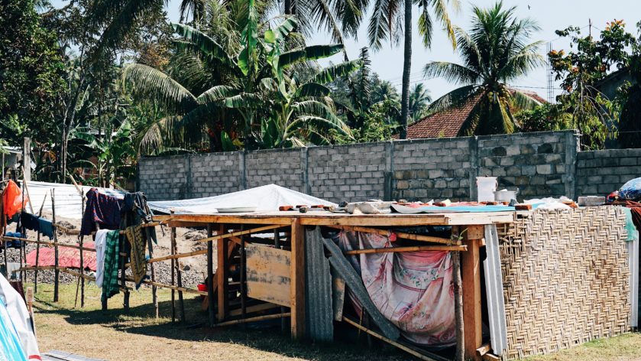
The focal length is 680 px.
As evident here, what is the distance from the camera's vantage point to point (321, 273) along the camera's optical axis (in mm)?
8609

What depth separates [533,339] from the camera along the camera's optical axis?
774 centimetres

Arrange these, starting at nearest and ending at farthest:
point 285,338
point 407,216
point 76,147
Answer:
point 407,216 → point 285,338 → point 76,147

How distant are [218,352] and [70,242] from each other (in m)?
10.5

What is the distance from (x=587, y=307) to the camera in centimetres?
852

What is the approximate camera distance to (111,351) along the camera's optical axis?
8298mm

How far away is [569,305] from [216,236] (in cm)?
475

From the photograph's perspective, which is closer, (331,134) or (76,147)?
(331,134)

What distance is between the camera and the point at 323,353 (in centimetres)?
811

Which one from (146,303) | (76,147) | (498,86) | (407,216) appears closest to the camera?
(407,216)

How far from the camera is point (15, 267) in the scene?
7.99m

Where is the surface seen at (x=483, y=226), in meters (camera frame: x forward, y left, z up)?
(7.32, -1.74, -0.49)

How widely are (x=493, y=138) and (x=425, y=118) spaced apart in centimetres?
1854

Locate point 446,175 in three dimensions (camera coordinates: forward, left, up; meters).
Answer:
(14.05, -2.57, 0.10)

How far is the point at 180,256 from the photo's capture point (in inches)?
393

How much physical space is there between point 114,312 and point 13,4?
16.0 meters

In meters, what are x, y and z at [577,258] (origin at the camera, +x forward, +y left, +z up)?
(8.42, -3.12, -0.95)

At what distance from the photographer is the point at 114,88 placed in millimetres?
32257

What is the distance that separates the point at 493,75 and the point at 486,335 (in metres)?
18.6

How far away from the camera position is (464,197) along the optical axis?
45.6ft

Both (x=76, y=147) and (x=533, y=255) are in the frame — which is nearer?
(x=533, y=255)

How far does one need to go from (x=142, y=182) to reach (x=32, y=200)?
3.17 m

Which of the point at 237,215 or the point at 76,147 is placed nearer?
the point at 237,215
